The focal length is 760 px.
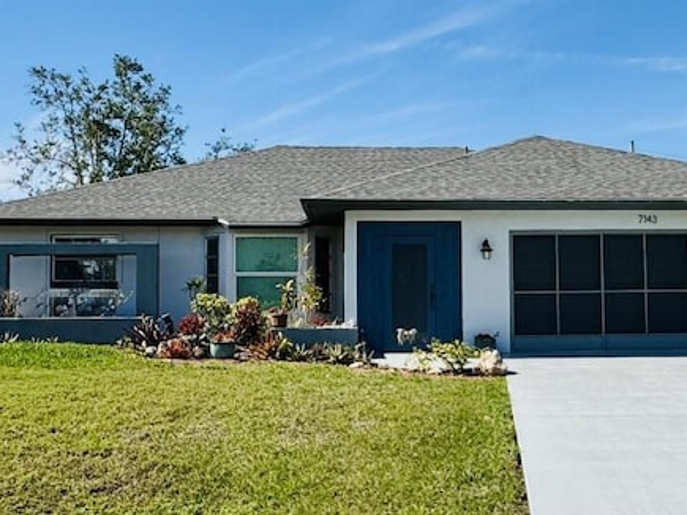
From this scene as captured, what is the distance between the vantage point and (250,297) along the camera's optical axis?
14.1m

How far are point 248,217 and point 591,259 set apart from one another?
680cm

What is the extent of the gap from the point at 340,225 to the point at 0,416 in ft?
29.3

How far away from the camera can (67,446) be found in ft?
21.7

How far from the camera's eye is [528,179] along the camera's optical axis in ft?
45.6

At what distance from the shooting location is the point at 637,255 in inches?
525

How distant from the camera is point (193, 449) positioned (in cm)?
654

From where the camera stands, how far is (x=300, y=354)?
476 inches

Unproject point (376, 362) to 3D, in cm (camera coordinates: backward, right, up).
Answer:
(-1184, 52, -164)

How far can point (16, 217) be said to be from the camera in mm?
15568

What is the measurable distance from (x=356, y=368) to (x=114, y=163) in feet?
75.4

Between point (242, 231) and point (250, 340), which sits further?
point (242, 231)

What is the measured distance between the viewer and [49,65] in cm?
3065

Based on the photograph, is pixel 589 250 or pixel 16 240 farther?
pixel 16 240

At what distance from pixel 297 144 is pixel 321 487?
16.7m

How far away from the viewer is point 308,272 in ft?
48.1

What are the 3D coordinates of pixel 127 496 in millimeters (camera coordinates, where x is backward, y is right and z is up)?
(-5723, -1586, -1761)

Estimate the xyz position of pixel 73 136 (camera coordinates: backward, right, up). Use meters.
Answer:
(-31.17, -10.73, 4.82)

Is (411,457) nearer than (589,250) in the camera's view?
Yes

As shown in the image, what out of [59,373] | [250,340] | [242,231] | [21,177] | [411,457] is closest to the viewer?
[411,457]

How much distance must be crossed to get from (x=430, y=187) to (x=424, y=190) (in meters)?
0.24

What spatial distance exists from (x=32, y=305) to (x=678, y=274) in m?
12.5

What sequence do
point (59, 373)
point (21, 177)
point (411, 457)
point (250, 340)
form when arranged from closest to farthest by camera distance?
point (411, 457) < point (59, 373) < point (250, 340) < point (21, 177)
